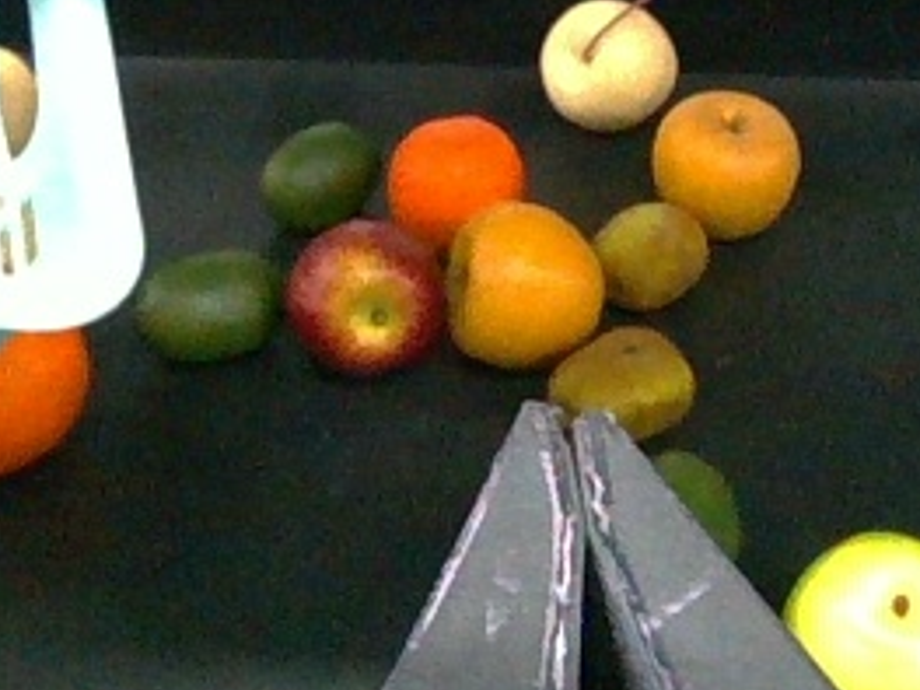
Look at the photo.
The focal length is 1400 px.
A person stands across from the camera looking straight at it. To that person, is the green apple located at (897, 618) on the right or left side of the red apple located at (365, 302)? left
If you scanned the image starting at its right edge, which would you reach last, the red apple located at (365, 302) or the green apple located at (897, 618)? the red apple
